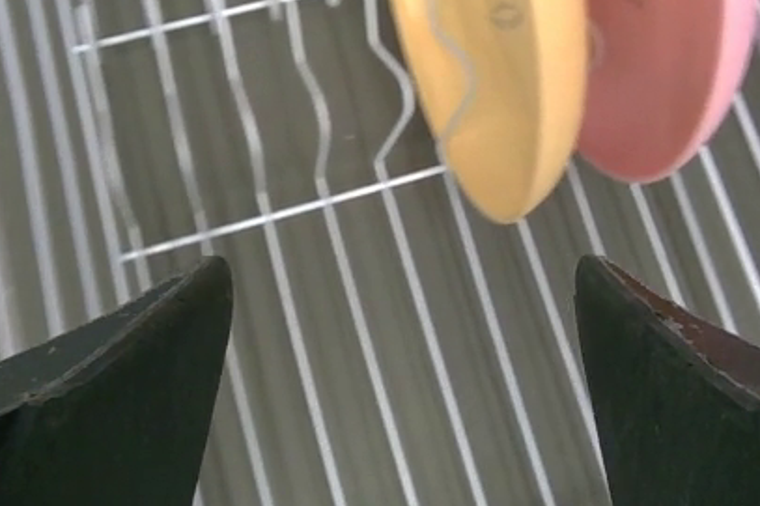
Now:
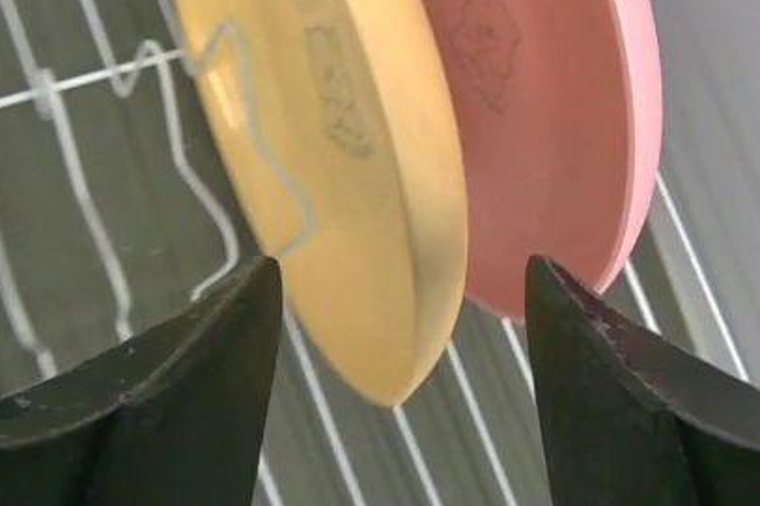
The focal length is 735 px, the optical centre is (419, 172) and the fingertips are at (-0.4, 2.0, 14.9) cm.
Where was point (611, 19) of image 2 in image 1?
out of view
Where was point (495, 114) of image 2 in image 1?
[634, 7]
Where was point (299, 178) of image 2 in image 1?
[465, 57]
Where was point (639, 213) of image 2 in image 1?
[730, 70]
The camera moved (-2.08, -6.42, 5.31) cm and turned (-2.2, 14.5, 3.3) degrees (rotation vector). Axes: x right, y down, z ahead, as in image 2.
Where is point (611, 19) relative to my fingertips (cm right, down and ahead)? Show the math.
In image 1: out of view, so can't triangulate
Estimated depth ≈ 17.3 cm
Right of the camera = (x - centre x) · depth / focal length = (611 - 419) · 17.3 / 735 = 4.5 cm
Down from the camera = (y - centre y) · depth / focal length = (19 - 172) · 17.3 / 735 = -3.6 cm
Offset = (right, down, depth) - fingertips = (4.5, -3.6, 17.3) - (-0.4, 2.0, 14.9) = (4.9, -5.6, 2.4) cm
Would closing now pinch that exact spot? no
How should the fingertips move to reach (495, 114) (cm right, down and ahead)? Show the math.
In image 1: (634, 7)
Lens distortion: small
With the camera's turn undone = (634, 7) rotated by (2.2, -14.5, -3.3) degrees = (433, -23)
Disparity in y = -23 - 114 = -137 px
Pixels from centre = -23 - 172 = -195 px
Depth = (focal length · move down - pixels from centre · move ahead) / disparity = (735 · (-6.42) - (-195) · 5.31) / (-137) = (-4718.7 - (-1035.45)) / (-137) = -3683.25 / (-137) = 26.9 cm
Right of the camera = (x - centre x) · depth / focal length = (495 - 419) · 26.9 / 735 = 2.8 cm
Down from the camera = (y - centre y) · depth / focal length = (114 - 172) · 26.9 / 735 = -2.1 cm
Offset = (right, down, depth) - fingertips = (2.8, -2.1, 26.9) - (-0.4, 2.0, 14.9) = (3.2, -4.1, 12.0) cm
Would closing now pinch that exact spot? no
